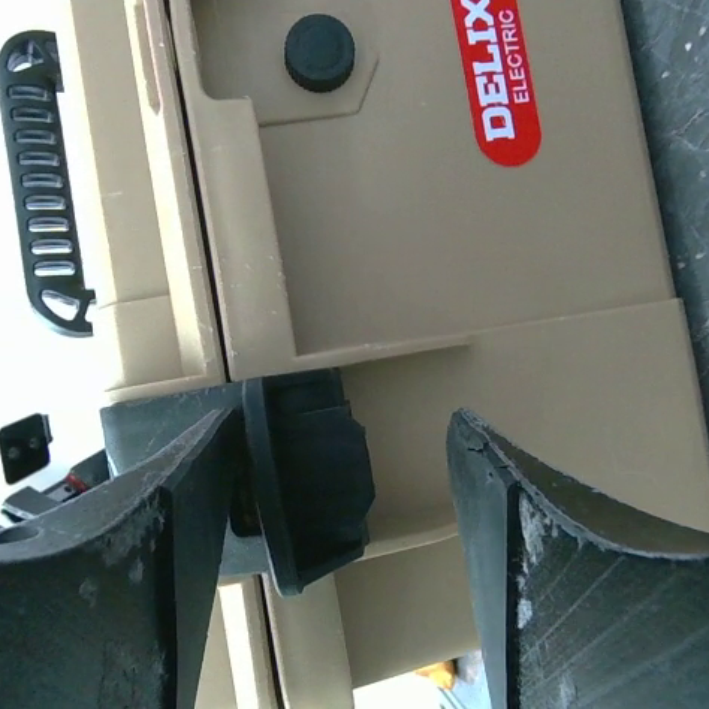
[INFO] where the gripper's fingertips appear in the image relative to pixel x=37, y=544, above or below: above
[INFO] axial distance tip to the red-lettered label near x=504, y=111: 12 centimeters
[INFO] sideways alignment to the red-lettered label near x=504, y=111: 6 centimeters to the right
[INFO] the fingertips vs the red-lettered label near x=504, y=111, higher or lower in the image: lower
